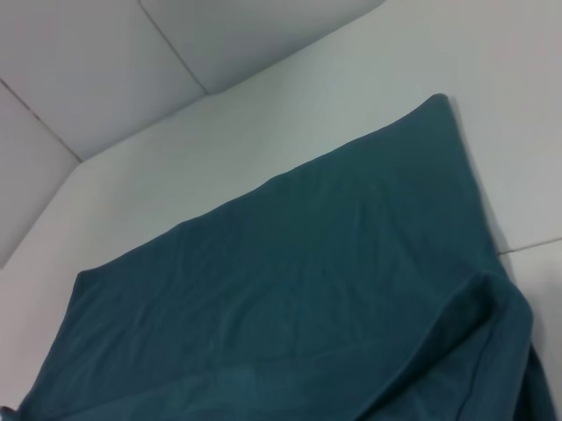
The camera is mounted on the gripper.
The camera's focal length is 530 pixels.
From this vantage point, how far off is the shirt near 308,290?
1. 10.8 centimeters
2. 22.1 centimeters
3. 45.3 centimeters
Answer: 3
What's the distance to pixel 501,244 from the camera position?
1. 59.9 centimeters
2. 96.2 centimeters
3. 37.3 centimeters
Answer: 3
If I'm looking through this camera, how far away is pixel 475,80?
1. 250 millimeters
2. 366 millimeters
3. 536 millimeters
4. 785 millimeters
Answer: 3
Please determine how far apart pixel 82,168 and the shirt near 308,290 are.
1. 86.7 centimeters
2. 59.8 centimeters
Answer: 1
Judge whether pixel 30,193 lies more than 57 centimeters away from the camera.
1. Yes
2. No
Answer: 1
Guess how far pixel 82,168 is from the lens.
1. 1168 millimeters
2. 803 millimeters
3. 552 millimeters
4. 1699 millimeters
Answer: 1
